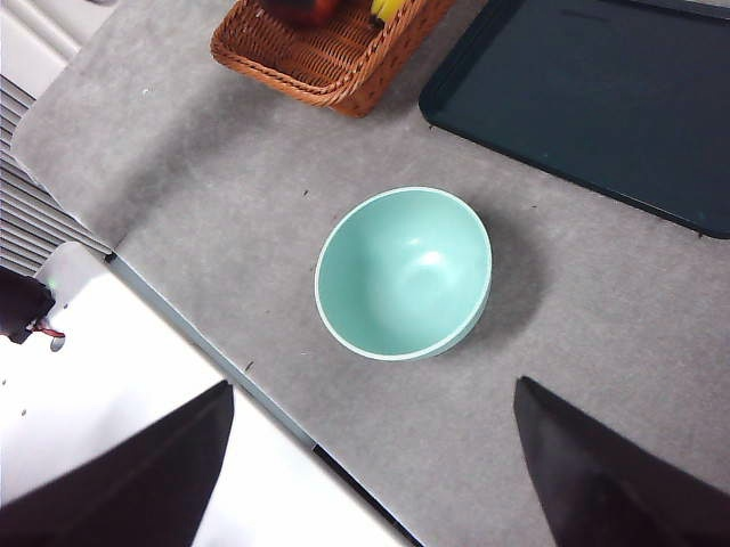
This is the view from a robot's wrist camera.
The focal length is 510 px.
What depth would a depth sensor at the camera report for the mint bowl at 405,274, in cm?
37.6

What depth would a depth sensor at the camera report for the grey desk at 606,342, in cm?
31.6

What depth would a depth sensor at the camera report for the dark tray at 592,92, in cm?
38.2

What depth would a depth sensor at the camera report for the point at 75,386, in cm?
46.8

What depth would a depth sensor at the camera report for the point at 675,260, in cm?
31.9

